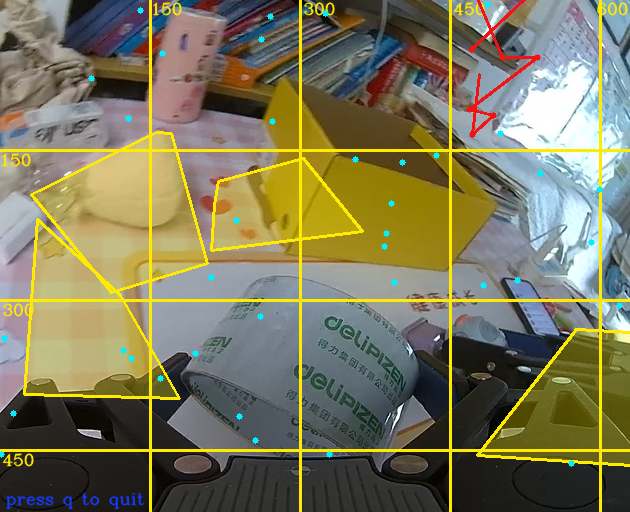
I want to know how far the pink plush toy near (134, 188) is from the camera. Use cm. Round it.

27

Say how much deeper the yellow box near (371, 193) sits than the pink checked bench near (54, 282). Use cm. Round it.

11

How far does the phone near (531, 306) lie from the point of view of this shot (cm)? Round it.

50

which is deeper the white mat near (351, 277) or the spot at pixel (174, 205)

white mat near (351, 277)

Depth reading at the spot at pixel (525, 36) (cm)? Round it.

68

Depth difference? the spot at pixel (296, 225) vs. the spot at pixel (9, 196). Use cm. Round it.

12

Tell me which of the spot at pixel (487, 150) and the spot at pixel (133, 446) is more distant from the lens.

spot at pixel (487, 150)

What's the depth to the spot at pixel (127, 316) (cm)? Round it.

25

